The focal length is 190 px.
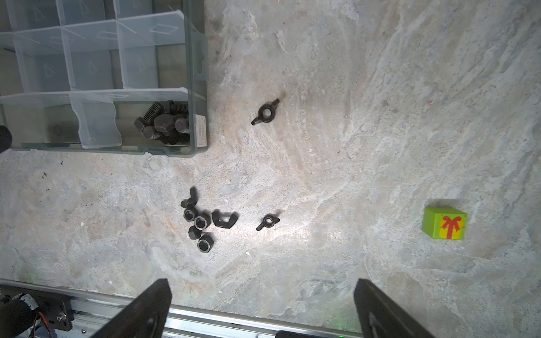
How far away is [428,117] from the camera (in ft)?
0.68

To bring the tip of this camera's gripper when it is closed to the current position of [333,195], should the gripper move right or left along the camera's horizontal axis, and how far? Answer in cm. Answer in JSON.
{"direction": "right", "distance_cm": 9.0}

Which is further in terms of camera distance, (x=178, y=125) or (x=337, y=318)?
(x=337, y=318)

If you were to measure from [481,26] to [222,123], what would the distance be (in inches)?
11.40

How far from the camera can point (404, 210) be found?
230mm

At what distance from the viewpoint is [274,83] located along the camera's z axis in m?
0.23

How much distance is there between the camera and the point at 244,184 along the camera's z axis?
0.27 metres

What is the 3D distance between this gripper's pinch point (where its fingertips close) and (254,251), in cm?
19.4

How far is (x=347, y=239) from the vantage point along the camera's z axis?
0.822 feet

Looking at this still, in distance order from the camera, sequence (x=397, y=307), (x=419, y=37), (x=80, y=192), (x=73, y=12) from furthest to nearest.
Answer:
(x=80, y=192) → (x=73, y=12) → (x=419, y=37) → (x=397, y=307)

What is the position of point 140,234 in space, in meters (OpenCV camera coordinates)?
(-0.206, 0.088, 0.318)

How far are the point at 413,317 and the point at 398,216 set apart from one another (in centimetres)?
13.4

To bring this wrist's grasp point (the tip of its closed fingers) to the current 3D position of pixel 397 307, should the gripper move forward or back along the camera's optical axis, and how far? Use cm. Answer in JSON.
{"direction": "back", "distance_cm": 2.4}

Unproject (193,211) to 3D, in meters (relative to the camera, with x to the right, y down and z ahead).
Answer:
(-0.103, 0.047, 0.282)

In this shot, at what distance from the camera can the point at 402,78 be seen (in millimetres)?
207

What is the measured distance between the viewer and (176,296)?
327mm

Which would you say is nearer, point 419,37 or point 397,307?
point 397,307

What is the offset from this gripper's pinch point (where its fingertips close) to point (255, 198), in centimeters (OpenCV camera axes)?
(-1.1, -2.4, 17.1)

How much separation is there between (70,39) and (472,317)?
23.14 inches

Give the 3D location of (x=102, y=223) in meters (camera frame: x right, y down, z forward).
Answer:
(-0.281, 0.074, 0.331)

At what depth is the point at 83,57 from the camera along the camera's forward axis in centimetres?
24.0

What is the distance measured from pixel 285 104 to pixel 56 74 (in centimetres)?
34.7

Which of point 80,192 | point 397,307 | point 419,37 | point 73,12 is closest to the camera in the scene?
point 397,307

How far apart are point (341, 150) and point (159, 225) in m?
0.29

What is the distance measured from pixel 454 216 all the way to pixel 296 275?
0.20 meters

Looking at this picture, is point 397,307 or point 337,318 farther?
point 337,318

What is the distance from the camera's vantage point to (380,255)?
0.805 feet
